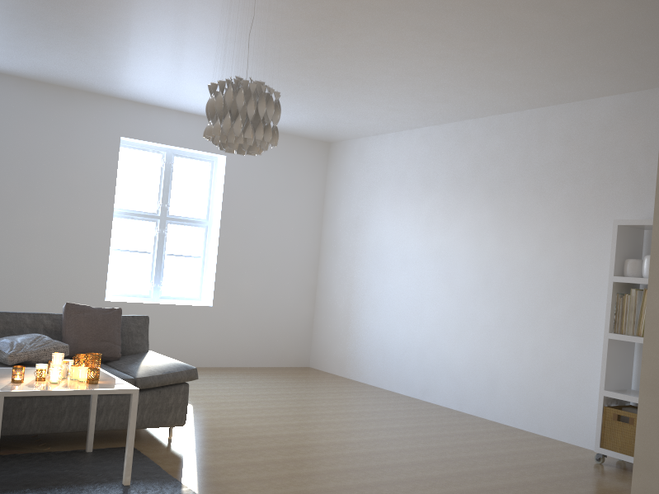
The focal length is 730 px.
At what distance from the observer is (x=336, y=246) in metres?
8.80

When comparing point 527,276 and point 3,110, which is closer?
point 527,276

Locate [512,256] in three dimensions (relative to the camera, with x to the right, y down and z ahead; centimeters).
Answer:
(163, 9, 645)

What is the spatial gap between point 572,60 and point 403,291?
332 centimetres

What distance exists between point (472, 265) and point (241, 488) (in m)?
3.64

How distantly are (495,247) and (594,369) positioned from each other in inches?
58.6

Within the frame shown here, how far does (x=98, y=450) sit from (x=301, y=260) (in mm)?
4758

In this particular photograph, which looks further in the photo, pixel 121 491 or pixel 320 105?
pixel 320 105

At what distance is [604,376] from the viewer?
16.9ft

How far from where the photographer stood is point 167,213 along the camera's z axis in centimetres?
820

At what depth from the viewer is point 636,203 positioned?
5.47 m

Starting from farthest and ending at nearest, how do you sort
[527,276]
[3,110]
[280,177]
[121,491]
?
[280,177], [3,110], [527,276], [121,491]

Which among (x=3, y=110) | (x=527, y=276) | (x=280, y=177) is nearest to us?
(x=527, y=276)

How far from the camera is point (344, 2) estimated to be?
171 inches

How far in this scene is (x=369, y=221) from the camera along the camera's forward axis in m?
8.28

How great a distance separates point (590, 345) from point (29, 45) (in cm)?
507

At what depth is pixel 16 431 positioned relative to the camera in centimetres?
427

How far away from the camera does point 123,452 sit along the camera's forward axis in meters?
4.43

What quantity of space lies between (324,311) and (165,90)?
326cm

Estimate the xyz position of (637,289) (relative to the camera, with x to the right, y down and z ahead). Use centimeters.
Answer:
(217, 30, 509)

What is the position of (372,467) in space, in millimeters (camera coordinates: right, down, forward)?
(269, 1382, 4560)

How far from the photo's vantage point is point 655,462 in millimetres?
1081
